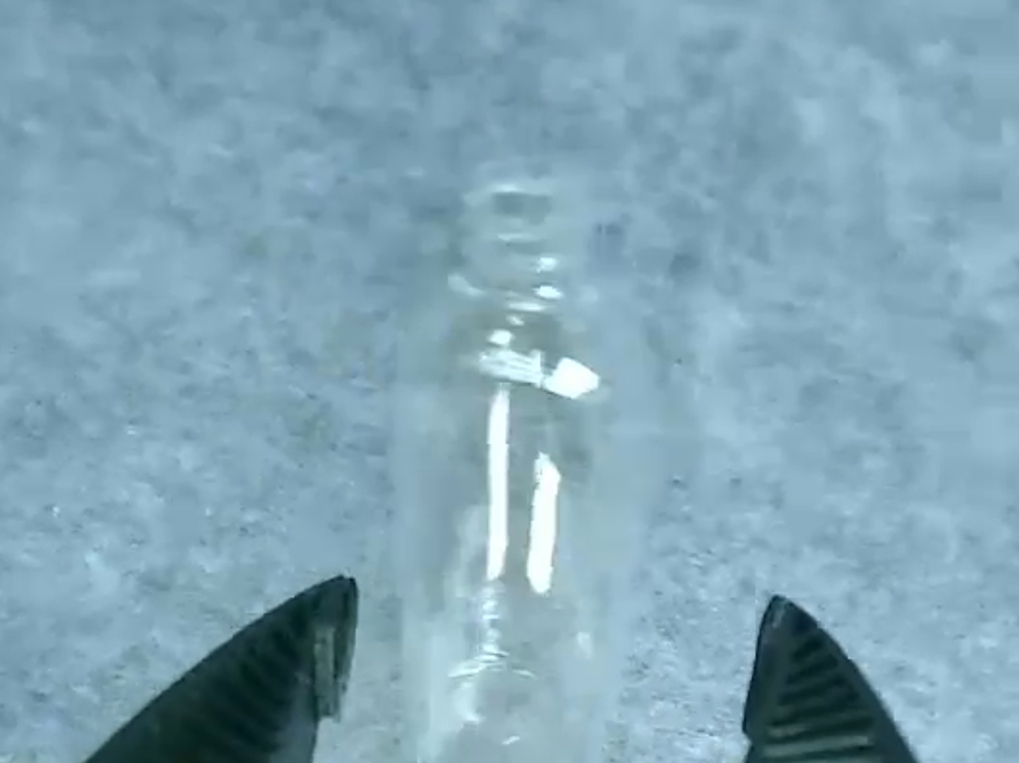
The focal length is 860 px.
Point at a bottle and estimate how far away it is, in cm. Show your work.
Location: (525, 458)
Opposite edges: (395, 495), (654, 495)
Size in the image = 654 - 395 = 259 px
Real size ~ 5.1 cm
Distance from the camera = focal length * real size / size in the image = 860 * 5.1 / 259 = 16.9 cm
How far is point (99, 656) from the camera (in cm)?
19.7
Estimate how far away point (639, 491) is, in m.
0.168
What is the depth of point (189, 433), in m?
0.170
